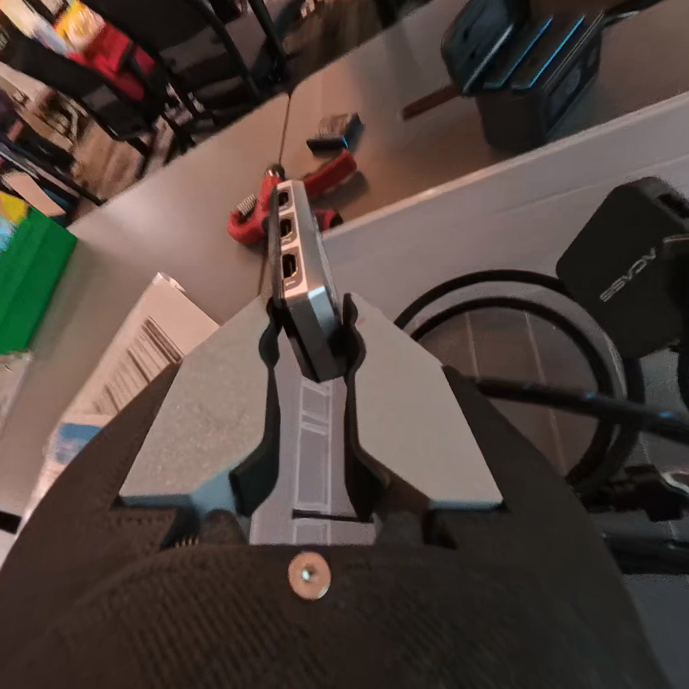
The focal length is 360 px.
In this picture, how far from the camera is the point at (543,128)? [cm] -> 25.4cm
Estimate the distance that separates the point at (543,128) and the point at (71,0). [cm] -> 505.0cm
Which is closer: the point at (170,402), the point at (416,19)? -> The point at (170,402)
The point at (289,15) and the point at (22,524): which one is nearer to the camera? -> The point at (22,524)
Next, the distance between the point at (289,15) and the point at (416,19). [cm] -> 125.6cm
Depth of the point at (71,0) from the viewer? [cm] -> 303.3cm
Distance of the point at (648,16) from camera < 10cm? True or false? -> False
